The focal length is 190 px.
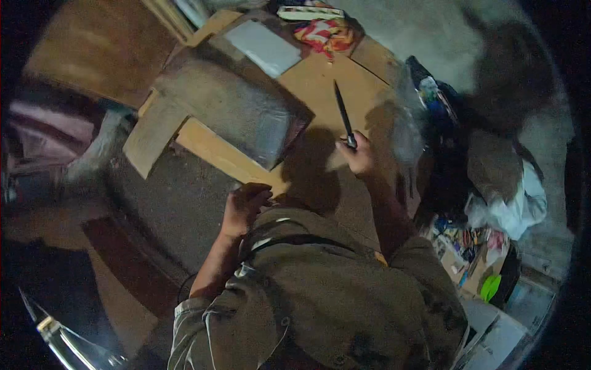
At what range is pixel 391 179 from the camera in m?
0.537

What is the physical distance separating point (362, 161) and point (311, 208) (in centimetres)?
18.8

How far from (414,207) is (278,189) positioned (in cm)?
47.3

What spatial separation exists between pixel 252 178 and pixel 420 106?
2.130 feet

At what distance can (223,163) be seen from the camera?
1.699 feet

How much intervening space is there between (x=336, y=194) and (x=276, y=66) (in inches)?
16.17

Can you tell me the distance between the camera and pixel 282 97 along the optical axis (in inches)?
19.24

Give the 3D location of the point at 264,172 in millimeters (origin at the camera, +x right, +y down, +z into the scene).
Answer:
(-69, -33, 518)

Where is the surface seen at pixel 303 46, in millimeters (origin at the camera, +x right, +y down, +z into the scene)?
(46, -448, 497)

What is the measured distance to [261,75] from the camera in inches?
18.80

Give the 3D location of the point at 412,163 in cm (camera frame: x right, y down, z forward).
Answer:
(41.5, -7.3, 54.2)

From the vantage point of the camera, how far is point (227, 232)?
342mm

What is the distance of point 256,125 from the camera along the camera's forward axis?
47.0cm

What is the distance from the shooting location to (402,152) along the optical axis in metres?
0.540

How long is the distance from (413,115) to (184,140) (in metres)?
0.765

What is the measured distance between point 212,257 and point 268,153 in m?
0.280

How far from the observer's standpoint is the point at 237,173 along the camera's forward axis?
0.522 metres

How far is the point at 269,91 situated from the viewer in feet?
1.581
